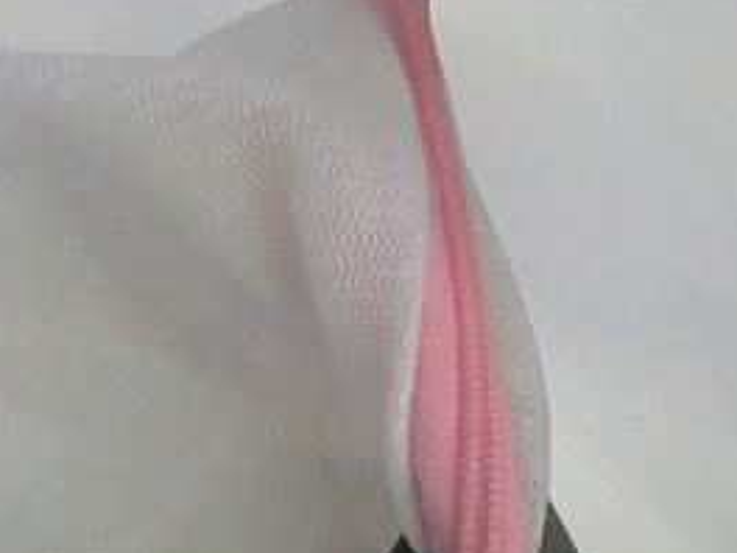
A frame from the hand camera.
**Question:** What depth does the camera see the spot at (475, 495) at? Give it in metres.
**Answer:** approx. 0.105 m

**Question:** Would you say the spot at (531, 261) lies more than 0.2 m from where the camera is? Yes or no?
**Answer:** yes

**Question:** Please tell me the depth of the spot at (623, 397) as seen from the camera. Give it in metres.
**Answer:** approx. 0.390 m

